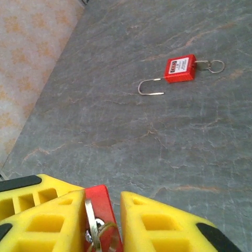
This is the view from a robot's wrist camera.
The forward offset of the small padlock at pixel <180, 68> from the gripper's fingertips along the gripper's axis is 27 cm.
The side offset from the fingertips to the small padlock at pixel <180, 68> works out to 13 cm to the right.
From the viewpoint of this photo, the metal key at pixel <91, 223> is 8 cm away.
